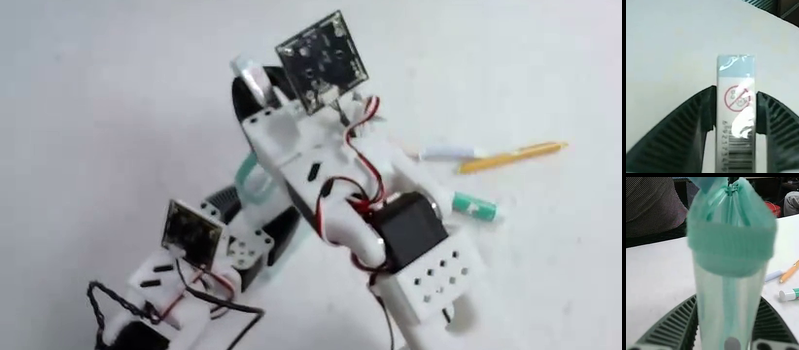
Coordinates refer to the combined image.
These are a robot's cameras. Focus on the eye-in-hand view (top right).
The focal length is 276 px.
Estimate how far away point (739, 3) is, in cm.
57.7
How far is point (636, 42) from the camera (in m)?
0.483
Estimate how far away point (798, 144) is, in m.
0.096
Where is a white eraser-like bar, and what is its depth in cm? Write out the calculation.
Pixel: (736, 108)
Edges: (716, 127), (755, 127)
Span in the image = 755 − 716 = 39 px
True span ≈ 1.8 cm
Distance = focal length × true span ÷ span in the image = 276 × 1.8 ÷ 39 = 12.7 cm
